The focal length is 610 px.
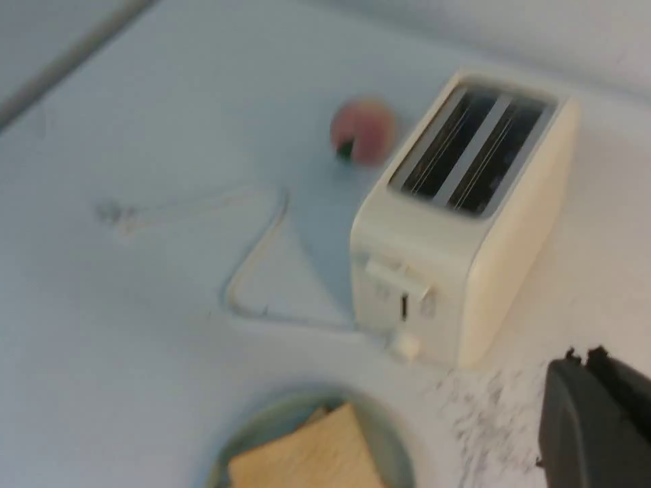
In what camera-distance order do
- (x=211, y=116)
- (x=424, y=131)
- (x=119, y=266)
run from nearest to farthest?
(x=424, y=131) < (x=119, y=266) < (x=211, y=116)

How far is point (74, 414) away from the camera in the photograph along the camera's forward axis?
62.3cm

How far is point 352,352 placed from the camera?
61.4cm

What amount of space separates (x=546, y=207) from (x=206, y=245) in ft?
1.274

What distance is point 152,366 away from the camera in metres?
0.643

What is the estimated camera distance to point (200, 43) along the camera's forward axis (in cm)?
98.4

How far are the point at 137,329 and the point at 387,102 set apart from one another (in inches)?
16.87

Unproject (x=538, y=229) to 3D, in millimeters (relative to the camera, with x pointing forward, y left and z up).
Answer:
(559, -195, 13)

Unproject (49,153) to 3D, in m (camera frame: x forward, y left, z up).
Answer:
(0.896, 0.394, 0.129)

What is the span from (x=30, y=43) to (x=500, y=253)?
0.935 metres

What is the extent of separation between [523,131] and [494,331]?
7.00 inches

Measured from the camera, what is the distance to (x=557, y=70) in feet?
2.518

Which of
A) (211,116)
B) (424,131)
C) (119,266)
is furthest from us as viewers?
(211,116)

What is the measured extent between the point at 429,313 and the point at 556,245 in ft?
0.743

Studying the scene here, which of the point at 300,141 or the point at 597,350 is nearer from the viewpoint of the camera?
the point at 597,350

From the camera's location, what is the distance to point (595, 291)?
1.995 feet

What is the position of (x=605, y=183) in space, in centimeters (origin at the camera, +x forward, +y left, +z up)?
(68.7, -31.4, 6.8)

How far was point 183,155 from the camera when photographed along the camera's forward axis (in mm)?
840

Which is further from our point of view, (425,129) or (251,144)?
(251,144)

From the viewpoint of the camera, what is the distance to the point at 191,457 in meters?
0.573

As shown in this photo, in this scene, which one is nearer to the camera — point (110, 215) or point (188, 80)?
point (110, 215)

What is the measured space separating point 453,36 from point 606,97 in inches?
8.44

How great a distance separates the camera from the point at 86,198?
82.3 centimetres
